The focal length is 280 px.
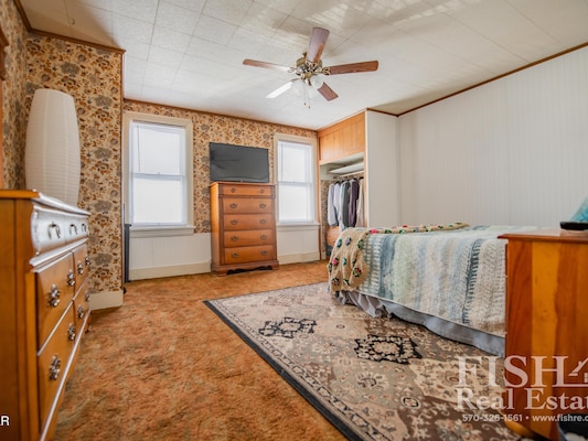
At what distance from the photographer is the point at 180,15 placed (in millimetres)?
2211

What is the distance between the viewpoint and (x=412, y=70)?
129 inches

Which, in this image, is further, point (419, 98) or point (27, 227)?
point (419, 98)

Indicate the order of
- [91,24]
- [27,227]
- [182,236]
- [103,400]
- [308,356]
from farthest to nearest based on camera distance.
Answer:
[182,236] → [91,24] → [308,356] → [103,400] → [27,227]

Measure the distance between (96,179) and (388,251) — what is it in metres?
2.61

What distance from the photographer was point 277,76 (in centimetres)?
323

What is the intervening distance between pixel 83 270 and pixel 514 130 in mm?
4402

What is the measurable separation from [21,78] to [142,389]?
2.44 metres

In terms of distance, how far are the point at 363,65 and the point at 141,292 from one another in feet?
10.3

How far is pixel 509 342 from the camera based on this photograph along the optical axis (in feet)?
3.62

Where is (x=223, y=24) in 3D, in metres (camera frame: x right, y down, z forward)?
(-0.60, -1.65, 2.35)

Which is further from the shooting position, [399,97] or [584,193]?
[399,97]

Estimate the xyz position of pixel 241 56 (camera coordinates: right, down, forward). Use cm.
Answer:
(-55, -166, 282)

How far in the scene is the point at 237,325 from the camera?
2.04m

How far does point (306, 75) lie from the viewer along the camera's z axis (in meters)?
2.73

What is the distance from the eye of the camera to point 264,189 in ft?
13.9

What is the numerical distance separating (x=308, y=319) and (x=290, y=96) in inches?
112

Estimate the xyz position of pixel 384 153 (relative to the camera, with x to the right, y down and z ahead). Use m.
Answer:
(1.41, -1.05, 4.53)

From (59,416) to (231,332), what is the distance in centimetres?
98

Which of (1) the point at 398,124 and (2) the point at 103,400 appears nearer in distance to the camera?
(2) the point at 103,400

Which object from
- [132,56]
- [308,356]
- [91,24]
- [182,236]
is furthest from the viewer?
[182,236]

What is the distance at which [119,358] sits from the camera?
61.1 inches

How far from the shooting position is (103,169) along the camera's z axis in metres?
2.47
